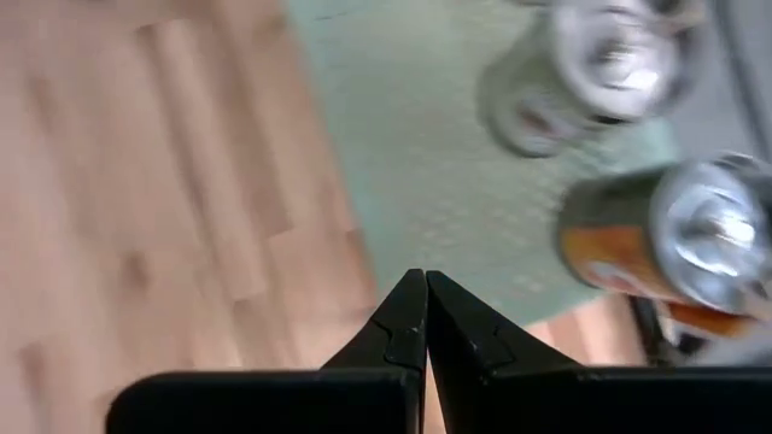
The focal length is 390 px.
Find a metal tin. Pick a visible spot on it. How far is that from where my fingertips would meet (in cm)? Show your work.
Where the fingertips would meet: pixel (431, 284), depth ≈ 10.9 cm
Metal tin: pixel (664, 239), depth ≈ 17.8 cm
Forward = object depth - fingertip depth = 17.8 - 10.9 = 6.9 cm
Right of the fingertips ≈ 11.4 cm
Down from the fingertips ≈ -0.8 cm
Straight-line distance = √(forward² + right² + down²) = √(6.9² + 11.4² + (-0.8)²) = 13.3 cm
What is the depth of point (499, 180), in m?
0.259
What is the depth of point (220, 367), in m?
0.370
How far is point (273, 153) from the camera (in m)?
0.385
